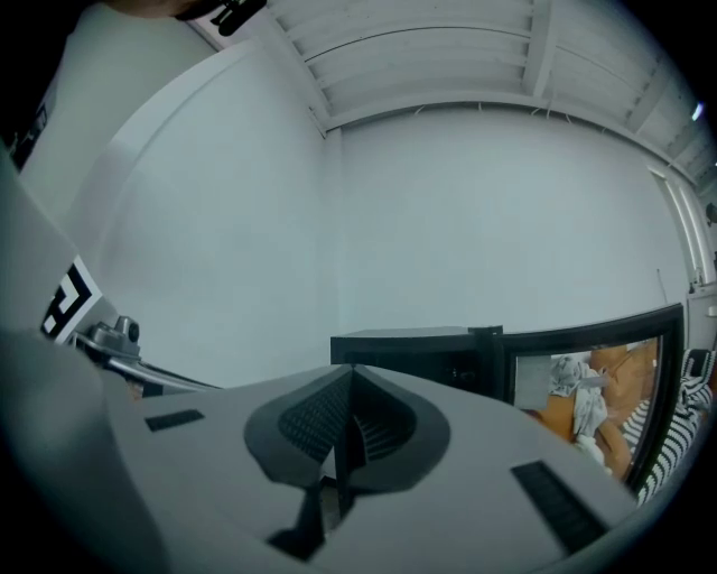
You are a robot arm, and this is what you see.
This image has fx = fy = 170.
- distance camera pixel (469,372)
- About 0.318 metres.
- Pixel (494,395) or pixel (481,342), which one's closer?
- Pixel (494,395).
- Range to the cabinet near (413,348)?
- About 0.342 metres.
